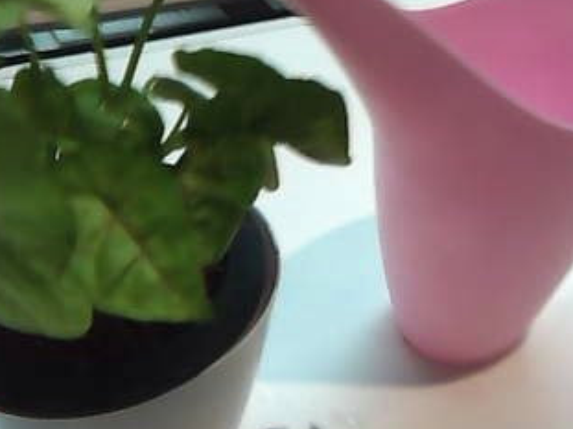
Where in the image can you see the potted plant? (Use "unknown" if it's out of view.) 93,293
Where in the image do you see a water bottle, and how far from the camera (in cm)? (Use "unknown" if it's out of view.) unknown
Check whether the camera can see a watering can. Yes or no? yes
